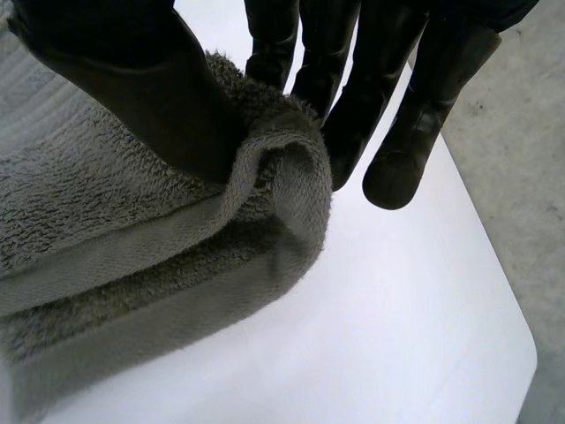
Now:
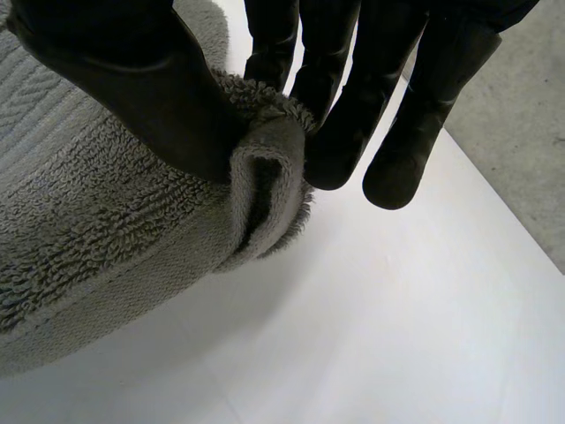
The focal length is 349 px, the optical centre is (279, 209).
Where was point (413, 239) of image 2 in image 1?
[401, 264]
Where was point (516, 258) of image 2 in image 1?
[486, 297]
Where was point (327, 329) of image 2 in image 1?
[321, 314]
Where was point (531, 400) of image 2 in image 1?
[458, 405]
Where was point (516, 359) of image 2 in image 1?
[456, 374]
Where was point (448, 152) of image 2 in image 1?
[454, 195]
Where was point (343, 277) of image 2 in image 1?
[340, 281]
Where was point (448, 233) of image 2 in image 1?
[432, 265]
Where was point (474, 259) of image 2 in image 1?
[448, 290]
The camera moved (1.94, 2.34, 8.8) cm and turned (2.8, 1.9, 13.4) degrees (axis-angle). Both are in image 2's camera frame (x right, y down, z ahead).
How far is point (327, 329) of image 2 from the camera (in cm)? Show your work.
Match in image 1: (321, 314)
Lens distortion: small
Without the rotation = (321, 314) rotated by (-2.8, -1.9, -13.4) degrees = (335, 321)
Disparity in x = 335 − 327 = 8 px, too small to triangulate
Estimated depth ≈ 22.0 cm
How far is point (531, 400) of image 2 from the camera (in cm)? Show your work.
Match in image 1: (458, 405)
Lens distortion: small
Without the rotation = (458, 405) rotated by (-2.8, -1.9, -13.4) degrees = (491, 378)
Disparity in x = 491 − 531 = -40 px
Pixels from centre = 491 − 279 = 212 px
Depth = (focal length × move right − pixels from centre × move ahead) ÷ disparity = (349 × 1.94 − 212 × 8.8) ÷ (-40) = (677.06 − 1865.6) ÷ (-40) = -1188.54 ÷ (-40) = 29.7 cm
